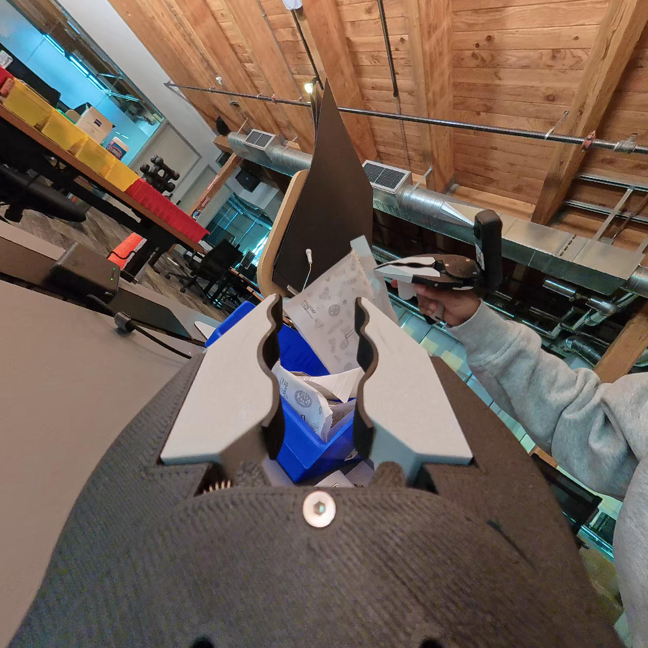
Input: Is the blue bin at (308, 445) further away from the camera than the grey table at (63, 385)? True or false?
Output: True
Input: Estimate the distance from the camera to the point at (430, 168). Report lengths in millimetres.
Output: Around 3185 millimetres
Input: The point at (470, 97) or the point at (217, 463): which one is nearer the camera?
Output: The point at (217, 463)
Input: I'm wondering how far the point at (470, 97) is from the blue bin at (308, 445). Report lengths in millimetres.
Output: Around 3566 millimetres
